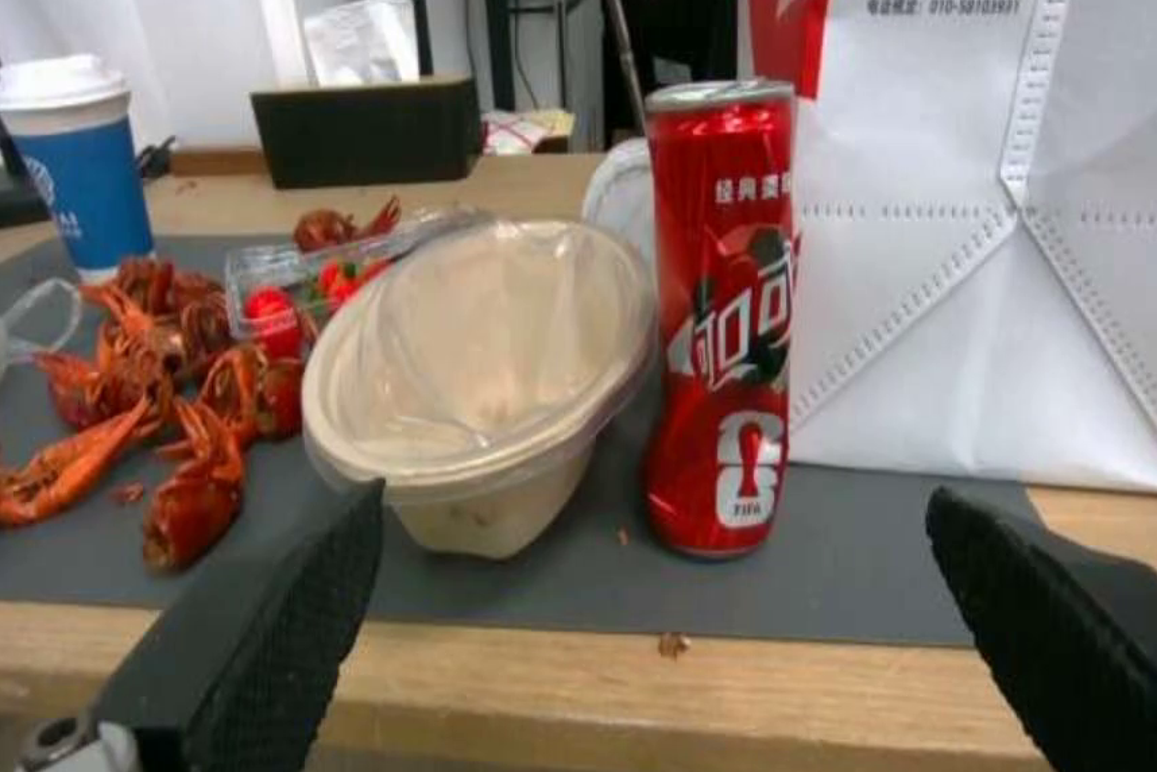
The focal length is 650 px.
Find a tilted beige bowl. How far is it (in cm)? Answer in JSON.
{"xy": [482, 378], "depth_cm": 33.0}
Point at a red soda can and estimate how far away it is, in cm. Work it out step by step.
Location: (726, 323)
Edge pixels: (661, 318), (791, 319)
Span in pixels = √((791 − 661)² + (319 − 318)²) = 130 px
Physical span ≈ 4.9 cm
Depth = focal length × physical span ÷ span in pixels = 650 × 4.9 ÷ 130 = 24.5 cm
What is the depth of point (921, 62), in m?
0.25
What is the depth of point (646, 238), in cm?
41.9
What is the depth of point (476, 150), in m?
0.78
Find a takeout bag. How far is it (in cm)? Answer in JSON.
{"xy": [1029, 253], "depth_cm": 27.4}
